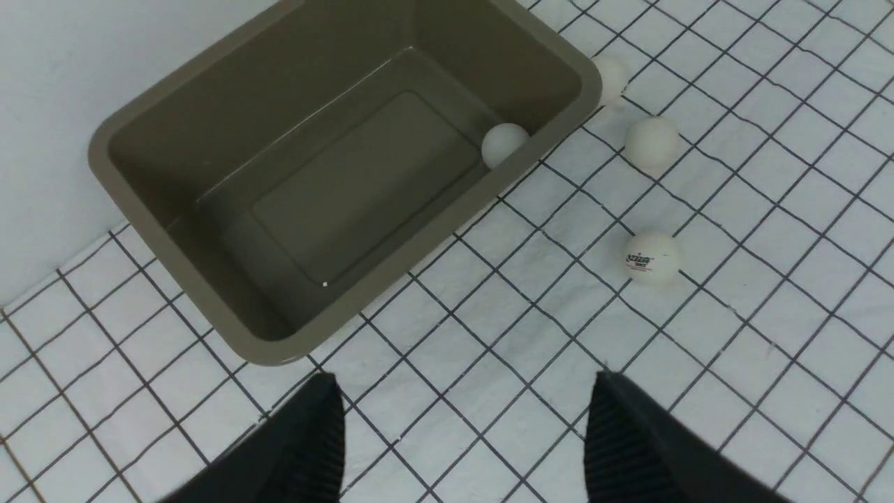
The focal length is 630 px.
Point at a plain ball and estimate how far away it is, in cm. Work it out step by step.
Location: (507, 137)
Endpoints: (482, 157), (519, 125)
Apparent size = sqrt((519 - 482)**2 + (157 - 125)**2) = 49 px
True size ~ 3.8 cm
Depth = focal length * true size / apparent size = 630 * 3.8 / 49 = 48.9 cm
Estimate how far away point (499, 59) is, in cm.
49.9
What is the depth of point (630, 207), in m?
0.497
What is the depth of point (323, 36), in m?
0.503
